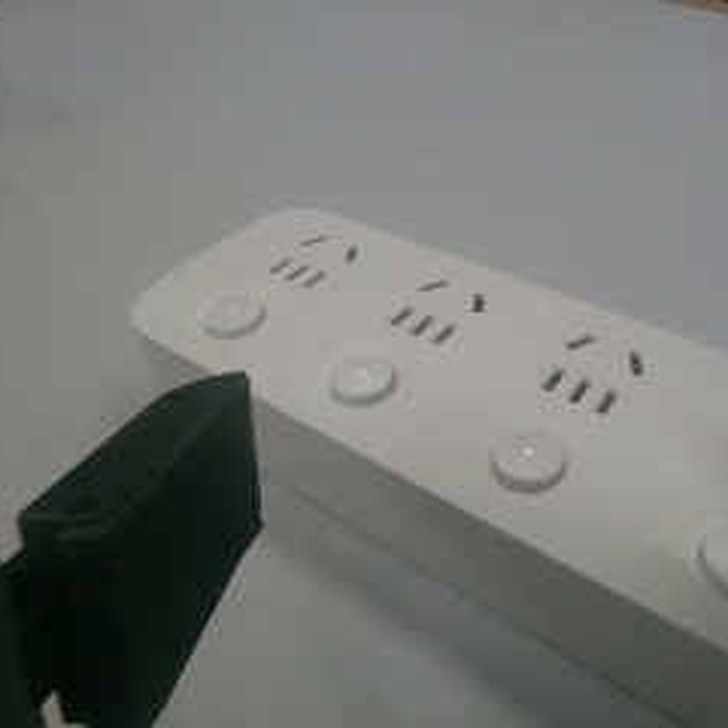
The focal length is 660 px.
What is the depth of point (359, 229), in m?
0.195
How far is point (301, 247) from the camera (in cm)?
18.9
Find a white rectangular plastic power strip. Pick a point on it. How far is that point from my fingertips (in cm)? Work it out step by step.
Where the fingertips would meet: pixel (503, 402), depth ≈ 11.2 cm
White rectangular plastic power strip: pixel (538, 441), depth ≈ 13.4 cm
Ahead = object depth - fingertip depth = 13.4 - 11.2 = 2.2 cm
Right of the fingertips ≈ 0.9 cm
Down from the fingertips ≈ 0.9 cm
Straight-line distance = sqrt(ahead^2 + right^2 + down^2) = sqrt(2.2^2 + 0.9^2 + 0.9^2) = 2.5 cm
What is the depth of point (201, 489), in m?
0.074
